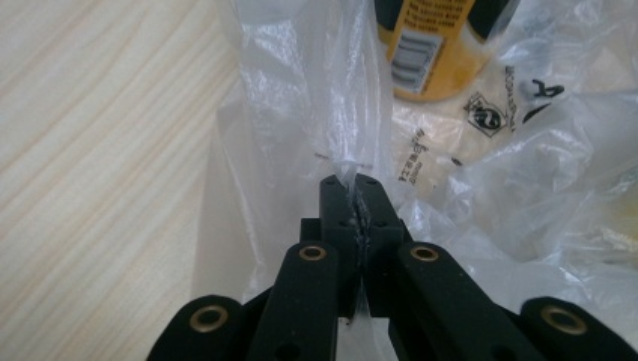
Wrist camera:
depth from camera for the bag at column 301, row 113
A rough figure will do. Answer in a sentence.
The distance between the camera and the bag at column 301, row 113 comes out to 0.13 m.
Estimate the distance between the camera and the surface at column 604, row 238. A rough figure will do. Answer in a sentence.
The surface at column 604, row 238 appears at a camera distance of 0.11 m.
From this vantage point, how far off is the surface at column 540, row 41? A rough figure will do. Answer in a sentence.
The camera is separated from the surface at column 540, row 41 by 0.15 m.
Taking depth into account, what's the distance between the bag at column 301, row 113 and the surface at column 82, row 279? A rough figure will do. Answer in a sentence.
The 3D distance between the bag at column 301, row 113 and the surface at column 82, row 279 comes to 0.12 m.
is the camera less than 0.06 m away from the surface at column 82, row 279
no
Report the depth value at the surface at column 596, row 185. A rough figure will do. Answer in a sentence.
From where the picture was taken, the surface at column 596, row 185 is about 0.11 m away.
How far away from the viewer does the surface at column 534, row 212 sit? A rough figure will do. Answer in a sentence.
The surface at column 534, row 212 has a depth from the camera of 0.12 m.
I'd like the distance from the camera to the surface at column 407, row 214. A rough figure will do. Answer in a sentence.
The surface at column 407, row 214 appears at a camera distance of 0.12 m.
